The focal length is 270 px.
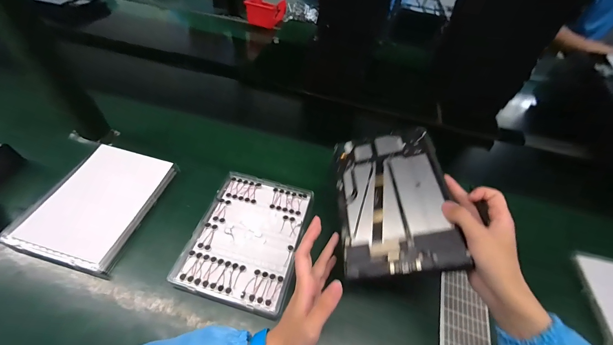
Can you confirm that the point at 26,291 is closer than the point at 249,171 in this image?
Yes

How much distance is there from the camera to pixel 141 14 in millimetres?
1218

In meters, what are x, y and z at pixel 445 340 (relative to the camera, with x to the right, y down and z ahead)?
(0.197, 0.239, 0.381)

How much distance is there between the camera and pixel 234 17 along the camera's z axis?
1.02 m

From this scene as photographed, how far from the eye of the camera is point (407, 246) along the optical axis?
33.7 centimetres

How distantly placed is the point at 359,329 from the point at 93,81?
698 mm

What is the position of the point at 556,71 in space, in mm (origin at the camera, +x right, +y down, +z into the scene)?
(793, -322, 852)

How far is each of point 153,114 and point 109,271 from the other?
1.528ft

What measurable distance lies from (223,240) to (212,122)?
30.4 centimetres

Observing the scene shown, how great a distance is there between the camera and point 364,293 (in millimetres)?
429

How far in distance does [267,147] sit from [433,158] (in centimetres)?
41.2

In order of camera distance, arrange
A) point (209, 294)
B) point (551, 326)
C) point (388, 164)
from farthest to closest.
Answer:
1. point (388, 164)
2. point (209, 294)
3. point (551, 326)

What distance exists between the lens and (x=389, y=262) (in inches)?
13.12

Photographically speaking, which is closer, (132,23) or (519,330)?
(519,330)

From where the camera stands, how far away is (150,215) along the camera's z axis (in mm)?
482

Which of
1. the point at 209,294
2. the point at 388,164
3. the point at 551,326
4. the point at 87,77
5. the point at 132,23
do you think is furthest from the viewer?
the point at 132,23

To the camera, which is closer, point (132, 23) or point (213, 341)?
point (213, 341)

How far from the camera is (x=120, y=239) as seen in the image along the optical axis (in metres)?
0.42

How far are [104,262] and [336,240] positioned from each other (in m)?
0.35

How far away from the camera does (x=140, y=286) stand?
0.39 meters

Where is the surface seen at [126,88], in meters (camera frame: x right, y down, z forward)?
(-0.431, -0.201, 0.644)

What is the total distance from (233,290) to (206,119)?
15.25 inches

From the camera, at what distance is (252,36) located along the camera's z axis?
3.442 ft
